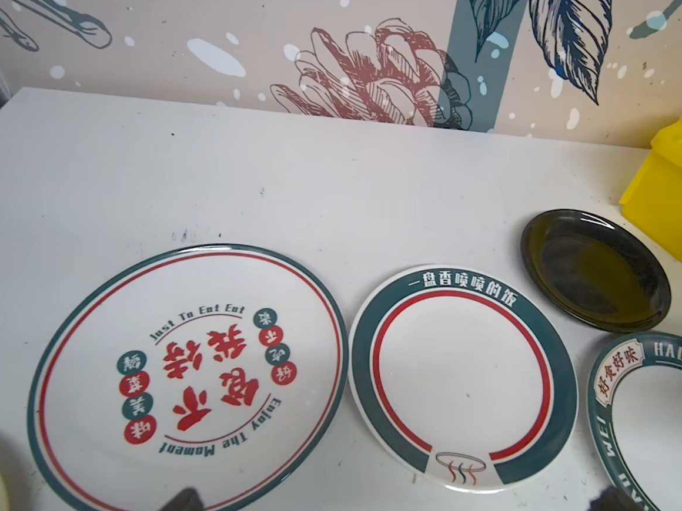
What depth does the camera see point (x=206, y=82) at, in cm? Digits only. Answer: 53.7
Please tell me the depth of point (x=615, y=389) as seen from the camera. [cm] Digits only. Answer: 29.2
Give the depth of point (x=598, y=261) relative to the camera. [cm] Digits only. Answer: 38.2
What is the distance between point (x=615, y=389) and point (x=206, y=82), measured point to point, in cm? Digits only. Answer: 55.0
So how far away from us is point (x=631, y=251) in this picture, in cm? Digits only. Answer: 38.0
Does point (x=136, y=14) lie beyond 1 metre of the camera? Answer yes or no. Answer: No.
